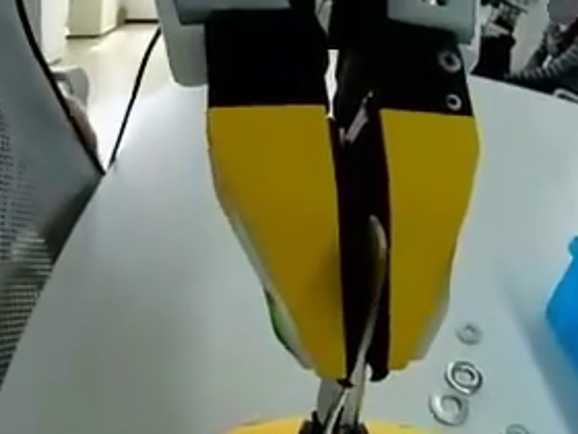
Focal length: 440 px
Query: Between the spot at [512, 360] and the spot at [438, 23], what's closest to the camera? Reply in plain English.
Result: Weighing the spot at [512, 360] against the spot at [438, 23] for camera distance, the nearer is the spot at [438, 23].
Query: depth from camera for the spot at [473, 286]
(in mm) No need to be exact. Reply in plain English.
Result: The distance from the camera to the spot at [473, 286] comes out to 249 millimetres.
Query: The spot at [73, 337] or the spot at [477, 112]: which one is nearer the camera? Reply in plain English.
Result: When the spot at [73, 337] and the spot at [477, 112] are compared by distance to the camera, the closer is the spot at [73, 337].
